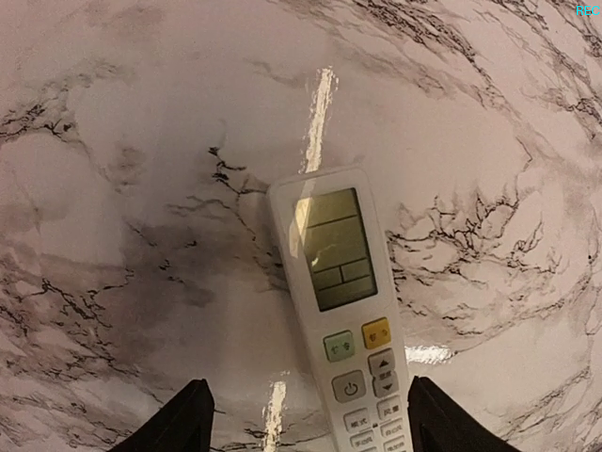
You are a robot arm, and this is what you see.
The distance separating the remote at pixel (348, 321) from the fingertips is 0.035 m.
